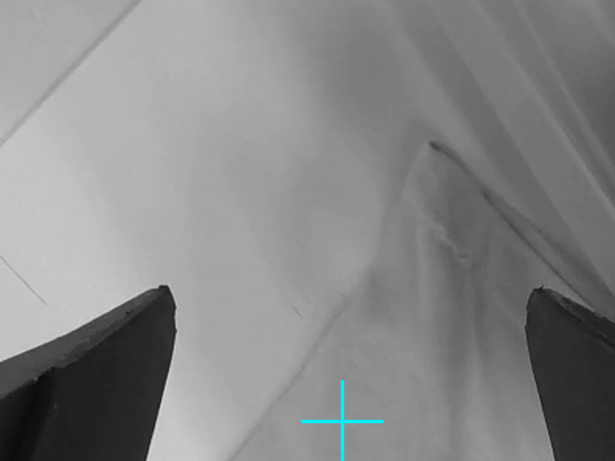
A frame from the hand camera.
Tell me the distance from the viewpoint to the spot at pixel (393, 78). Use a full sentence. Measured from the camera, the spot at pixel (393, 78) is 20.3 centimeters away.
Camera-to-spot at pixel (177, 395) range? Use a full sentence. The scene depth at the spot at pixel (177, 395) is 25.0 centimeters.
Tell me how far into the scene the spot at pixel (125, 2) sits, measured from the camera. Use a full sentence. The range from the camera to the spot at pixel (125, 2) is 24.8 centimeters.
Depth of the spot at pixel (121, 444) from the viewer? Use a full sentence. The estimated depth of the spot at pixel (121, 444) from the camera is 11.9 centimeters.
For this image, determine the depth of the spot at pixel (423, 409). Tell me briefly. The spot at pixel (423, 409) sits 20.4 centimeters from the camera.
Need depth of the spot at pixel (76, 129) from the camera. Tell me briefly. The spot at pixel (76, 129) sits 26.4 centimeters from the camera.
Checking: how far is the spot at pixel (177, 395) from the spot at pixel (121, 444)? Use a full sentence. Between the spot at pixel (177, 395) and the spot at pixel (121, 444), the distance is 13.5 centimeters.
